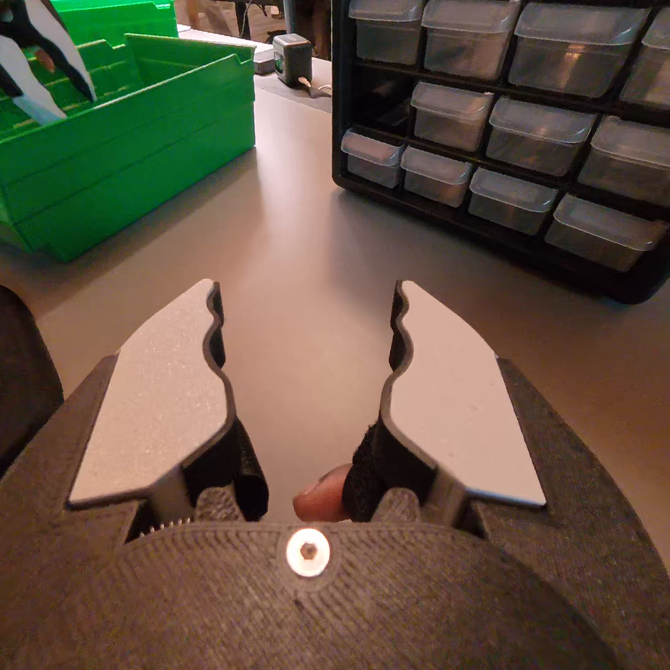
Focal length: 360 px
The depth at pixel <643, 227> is 219 millimeters.
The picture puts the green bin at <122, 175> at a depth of 283 millimeters.
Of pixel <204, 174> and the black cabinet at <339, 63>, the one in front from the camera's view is the black cabinet at <339, 63>.
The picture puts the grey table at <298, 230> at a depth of 314 millimeters.
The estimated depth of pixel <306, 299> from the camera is 259 millimeters.
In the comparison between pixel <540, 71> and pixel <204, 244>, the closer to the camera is pixel <540, 71>.
